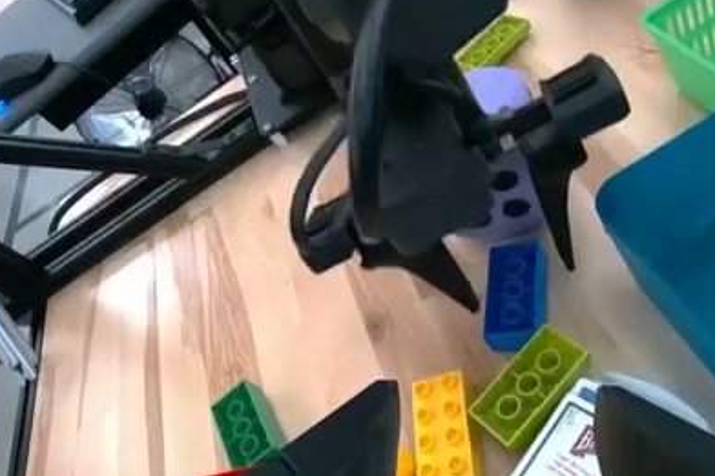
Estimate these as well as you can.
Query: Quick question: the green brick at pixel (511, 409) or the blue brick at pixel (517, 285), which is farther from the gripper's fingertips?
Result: The blue brick
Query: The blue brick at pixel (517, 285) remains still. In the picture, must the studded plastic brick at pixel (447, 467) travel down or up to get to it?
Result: Up
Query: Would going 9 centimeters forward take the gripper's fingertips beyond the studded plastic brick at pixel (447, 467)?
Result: No
